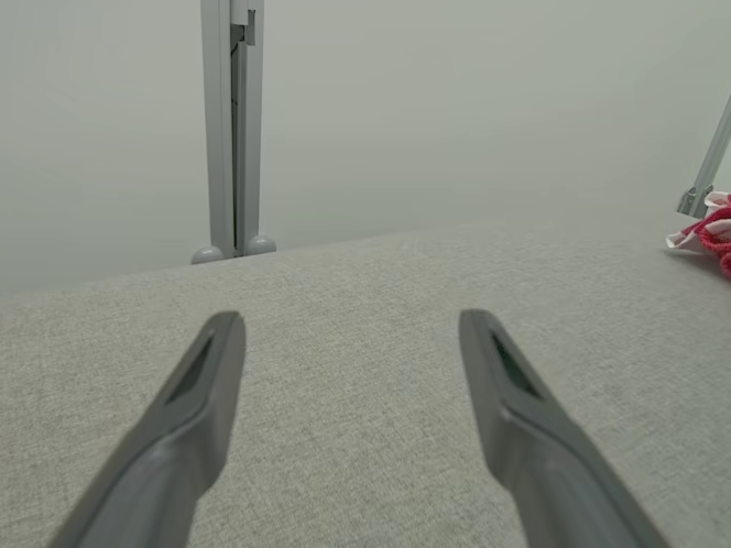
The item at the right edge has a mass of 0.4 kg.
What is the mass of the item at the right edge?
The item at the right edge has a mass of 0.4 kg.
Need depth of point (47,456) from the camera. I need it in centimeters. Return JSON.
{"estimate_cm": 19.5}
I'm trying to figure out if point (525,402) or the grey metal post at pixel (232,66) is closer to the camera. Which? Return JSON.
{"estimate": "point (525,402)"}
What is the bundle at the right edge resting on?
a grey textured surface
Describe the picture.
Two grey gripper fingers reach over a mostly empty grey textured surface, with grey metal posts in the background and part of a red and white item at the right edge.
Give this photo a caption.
A gripper hovers over a nearly empty grey surface.
